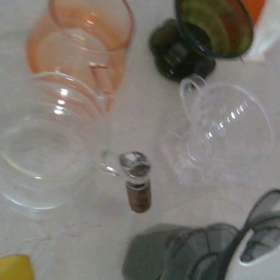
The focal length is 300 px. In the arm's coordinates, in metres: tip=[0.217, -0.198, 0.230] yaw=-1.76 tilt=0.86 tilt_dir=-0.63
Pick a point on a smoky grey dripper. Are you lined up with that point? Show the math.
Smoky grey dripper: at (181, 278)
Where the gripper would land if it went straight down: (58, 257)
Error right in the image ≈ 0.075 m
Error up in the image ≈ -0.014 m
Image right, in the arm's axes = (cos(yaw), sin(yaw)) = (cos(-1.76), sin(-1.76)) = (-0.188, -0.982)
Image up, in the arm's axes = (-sin(yaw), cos(yaw)) = (0.982, -0.188)
Move = error right × image right + error up × image up = 0.075 × (-0.188, -0.982) + (-0.014) × (0.982, -0.188) = (-0.028, -0.071) m
New position = tip + move = (0.217, -0.198) + (-0.028, -0.071) = (0.189, -0.269) m
Distance to move = √((-0.028)² + (-0.071)²) = 0.076 m
Lined up (within 0.02 m)? 0.076 ≥ 0.02, so no
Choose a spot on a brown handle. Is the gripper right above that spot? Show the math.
Brown handle: at (138, 196)
Where the gripper would land if it went straight down: (58, 257)
Error right in the image ≈ 0.050 m
Error up in the image ≈ 0.049 m
Image right, in the arm's axes = (cos(yaw), sin(yaw)) = (cos(-1.76), sin(-1.76)) = (-0.188, -0.982)
Image up, in the arm's axes = (-sin(yaw), cos(yaw)) = (0.982, -0.188)
Move = error right × image right + error up × image up = 0.050 × (-0.188, -0.982) + 0.049 × (0.982, -0.188) = (0.039, -0.058) m
New position = tip + move = (0.217, -0.198) + (0.039, -0.058) = (0.256, -0.256) m
Distance to move = √(0.039² + (-0.058)²) = 0.070 m
Lined up (within 0.02 m)? 0.070 ≥ 0.02, so no
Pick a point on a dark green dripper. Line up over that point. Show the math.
Dark green dripper: at (211, 18)
Where the gripper would land if it went straight down: (58, 257)
Error right in the image ≈ 0.149 m
Error up in the image ≈ 0.281 m
Image right, in the arm's axes = (cos(yaw), sin(yaw)) = (cos(-1.76), sin(-1.76)) = (-0.188, -0.982)
Image up, in the arm's axes = (-sin(yaw), cos(yaw)) = (0.982, -0.188)
Move = error right × image right + error up × image up = 0.149 × (-0.188, -0.982) + 0.281 × (0.982, -0.188) = (0.248, -0.199) m
New position = tip + move = (0.217, -0.198) + (0.248, -0.199) = (0.465, -0.397) m
Distance to move = √(0.248² + (-0.199)²) = 0.318 m
Already lined up (within 0.02 m)? 0.318 ≥ 0.02, so no
